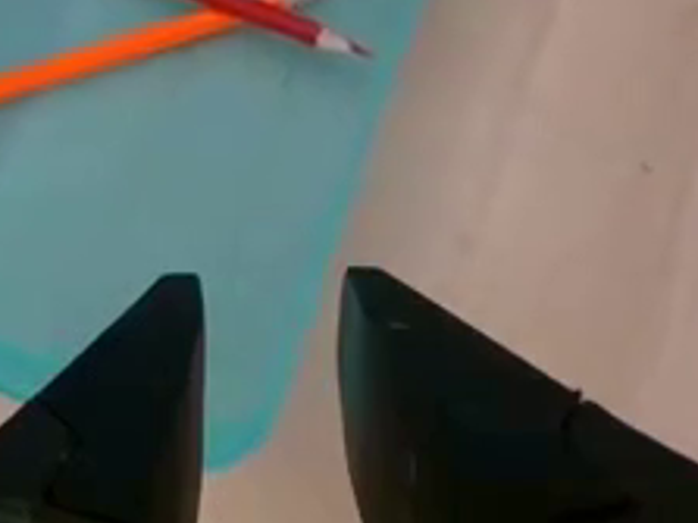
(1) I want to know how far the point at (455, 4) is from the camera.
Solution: 30.7 cm
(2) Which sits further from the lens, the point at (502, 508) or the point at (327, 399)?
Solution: the point at (327, 399)
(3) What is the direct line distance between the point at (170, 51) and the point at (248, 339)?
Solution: 9.1 cm
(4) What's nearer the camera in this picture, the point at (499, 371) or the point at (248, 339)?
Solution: the point at (499, 371)
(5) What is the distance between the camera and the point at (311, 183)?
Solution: 29.9 cm
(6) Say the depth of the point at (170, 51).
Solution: 30.5 cm
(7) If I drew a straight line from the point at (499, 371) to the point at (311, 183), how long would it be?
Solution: 21.8 cm
